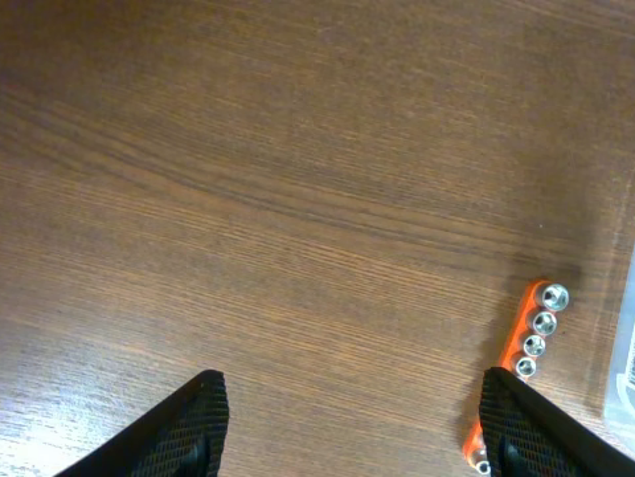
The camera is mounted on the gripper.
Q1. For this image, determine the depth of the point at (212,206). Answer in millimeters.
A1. Depth: 278 millimeters.

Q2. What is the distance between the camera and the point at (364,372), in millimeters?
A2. Roughly 266 millimeters.

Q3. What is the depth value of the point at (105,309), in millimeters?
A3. Somewhere near 283 millimeters.

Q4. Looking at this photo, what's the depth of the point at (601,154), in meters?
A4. 0.255 meters from the camera.

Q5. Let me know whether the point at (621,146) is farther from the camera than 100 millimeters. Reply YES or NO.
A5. YES.

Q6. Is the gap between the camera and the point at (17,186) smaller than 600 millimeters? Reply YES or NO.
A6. YES.

